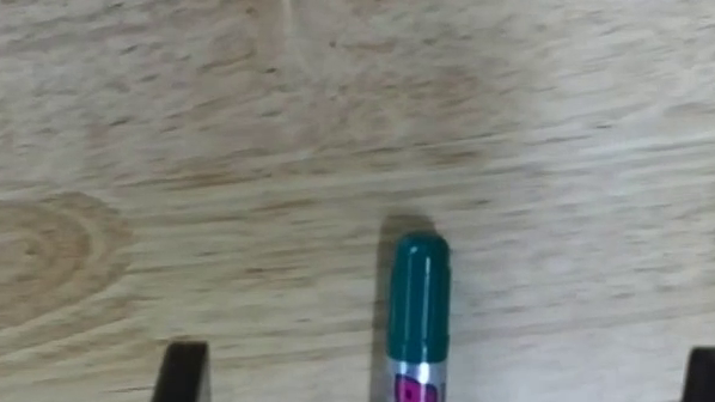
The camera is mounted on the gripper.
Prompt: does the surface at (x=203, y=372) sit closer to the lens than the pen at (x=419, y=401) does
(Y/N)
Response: Y

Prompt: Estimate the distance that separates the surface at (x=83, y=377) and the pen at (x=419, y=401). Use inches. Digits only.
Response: 3.8

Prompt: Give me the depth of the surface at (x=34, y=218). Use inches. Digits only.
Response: 9.4

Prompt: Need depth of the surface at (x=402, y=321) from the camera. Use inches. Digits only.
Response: 9.3

